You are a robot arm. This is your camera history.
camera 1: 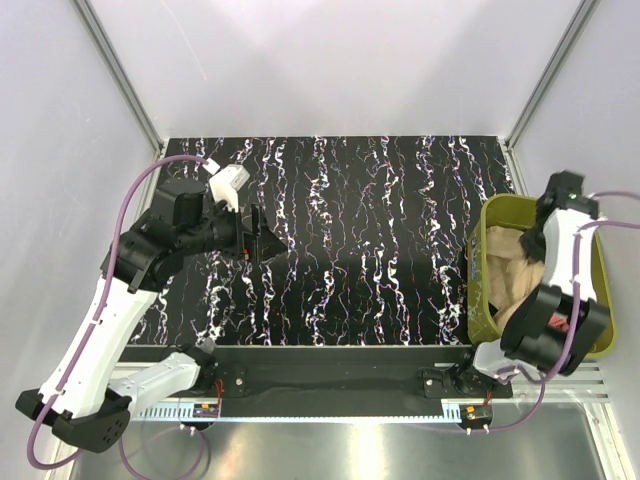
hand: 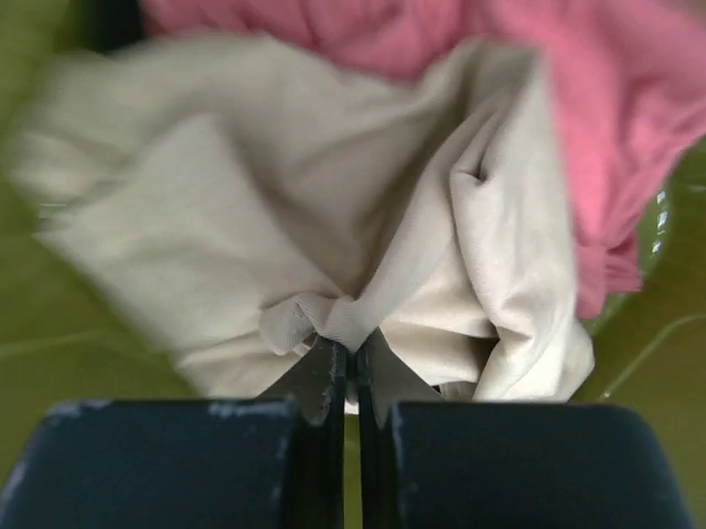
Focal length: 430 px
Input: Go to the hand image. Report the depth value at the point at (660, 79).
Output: Measured from the camera, the point at (660, 79) is 18 centimeters away.
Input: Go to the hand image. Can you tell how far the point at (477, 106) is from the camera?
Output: The z-distance from the camera to the point at (477, 106) is 17 centimeters.
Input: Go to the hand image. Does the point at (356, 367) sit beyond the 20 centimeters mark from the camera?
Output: nope
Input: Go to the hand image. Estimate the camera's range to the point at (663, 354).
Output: The distance from the camera to the point at (663, 354) is 26 centimeters.
